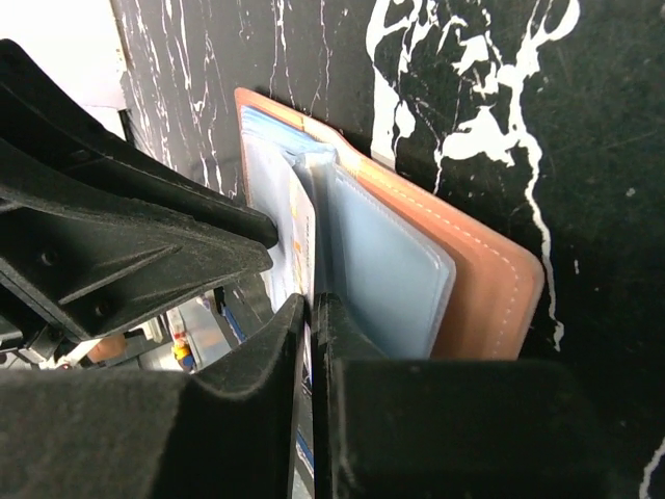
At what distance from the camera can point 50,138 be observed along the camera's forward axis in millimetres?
148

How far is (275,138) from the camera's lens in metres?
0.155

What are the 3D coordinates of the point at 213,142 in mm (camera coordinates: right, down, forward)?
(-76, -70, 257)

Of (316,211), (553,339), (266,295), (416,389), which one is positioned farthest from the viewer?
(266,295)

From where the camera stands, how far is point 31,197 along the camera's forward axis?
0.417 ft

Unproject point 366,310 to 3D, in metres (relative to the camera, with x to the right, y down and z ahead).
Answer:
(0.010, 0.017, 0.126)

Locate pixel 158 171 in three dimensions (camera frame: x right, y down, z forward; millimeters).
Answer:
(-70, -33, 163)

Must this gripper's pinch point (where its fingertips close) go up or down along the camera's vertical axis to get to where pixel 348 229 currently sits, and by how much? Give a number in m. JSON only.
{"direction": "up", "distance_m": 0.024}

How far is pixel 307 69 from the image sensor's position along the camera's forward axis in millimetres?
137

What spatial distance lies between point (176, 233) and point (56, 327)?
66 mm

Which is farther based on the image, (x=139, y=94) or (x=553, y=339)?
(x=139, y=94)

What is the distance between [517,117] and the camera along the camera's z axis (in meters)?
0.078

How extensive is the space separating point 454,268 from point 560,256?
2.1 cm

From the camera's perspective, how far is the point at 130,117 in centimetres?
59.3

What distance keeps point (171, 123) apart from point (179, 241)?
23.7cm

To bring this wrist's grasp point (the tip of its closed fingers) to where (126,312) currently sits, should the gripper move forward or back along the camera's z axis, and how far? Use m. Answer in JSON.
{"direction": "forward", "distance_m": 0.021}

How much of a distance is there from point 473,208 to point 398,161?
27mm

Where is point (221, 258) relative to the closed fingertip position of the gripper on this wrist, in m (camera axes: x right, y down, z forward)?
(-0.036, -0.015, 0.011)

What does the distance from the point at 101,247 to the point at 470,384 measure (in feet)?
0.509

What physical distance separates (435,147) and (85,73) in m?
0.634

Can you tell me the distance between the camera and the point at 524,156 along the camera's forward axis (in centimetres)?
7.9

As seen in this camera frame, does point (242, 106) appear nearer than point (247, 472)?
No

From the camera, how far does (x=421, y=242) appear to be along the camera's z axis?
96 mm

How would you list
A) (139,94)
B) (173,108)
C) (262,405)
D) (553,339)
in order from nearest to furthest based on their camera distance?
(262,405) < (553,339) < (173,108) < (139,94)

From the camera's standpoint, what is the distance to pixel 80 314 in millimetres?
160

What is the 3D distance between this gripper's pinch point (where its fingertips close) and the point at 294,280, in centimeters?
1.8

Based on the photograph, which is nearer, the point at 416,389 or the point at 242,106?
the point at 416,389
